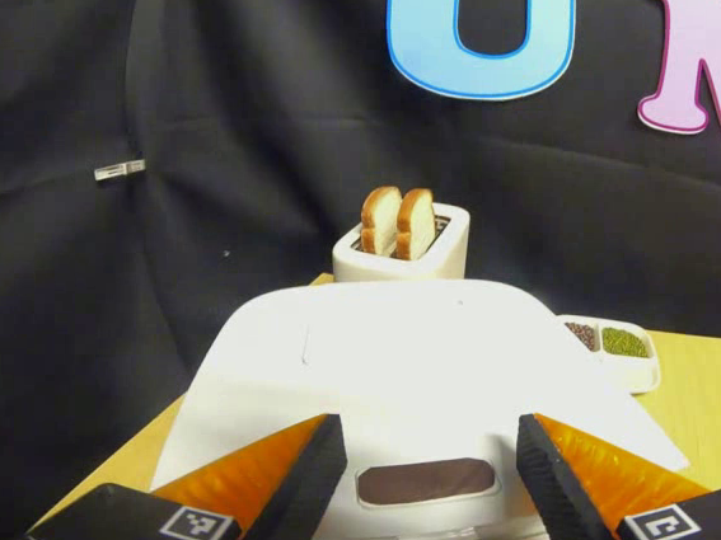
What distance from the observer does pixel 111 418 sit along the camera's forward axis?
2.399ft

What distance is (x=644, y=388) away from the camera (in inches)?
14.92

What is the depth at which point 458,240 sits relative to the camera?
47.7 centimetres

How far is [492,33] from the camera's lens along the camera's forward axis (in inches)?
18.35

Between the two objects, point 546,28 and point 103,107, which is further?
point 103,107

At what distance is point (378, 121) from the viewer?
600 millimetres

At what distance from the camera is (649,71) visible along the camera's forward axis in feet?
1.297

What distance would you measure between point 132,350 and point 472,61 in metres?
0.904

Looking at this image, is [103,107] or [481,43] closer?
[481,43]

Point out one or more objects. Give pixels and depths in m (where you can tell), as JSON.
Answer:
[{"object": "divided tray", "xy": [618, 347], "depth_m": 0.454}, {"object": "white toaster", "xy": [426, 267], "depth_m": 0.412}, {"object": "white rice cooker", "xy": [421, 381]}]

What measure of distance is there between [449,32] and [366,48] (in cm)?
13.4

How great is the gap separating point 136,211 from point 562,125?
802mm

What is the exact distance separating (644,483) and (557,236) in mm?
548

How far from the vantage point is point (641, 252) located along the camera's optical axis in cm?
50.6

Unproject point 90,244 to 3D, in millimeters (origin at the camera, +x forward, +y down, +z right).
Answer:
(671, -48, -534)

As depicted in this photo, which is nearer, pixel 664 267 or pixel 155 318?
pixel 664 267

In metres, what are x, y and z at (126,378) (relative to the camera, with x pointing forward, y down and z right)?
(0.773, 0.273, -0.531)

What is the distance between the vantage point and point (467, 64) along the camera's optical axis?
19.75 inches
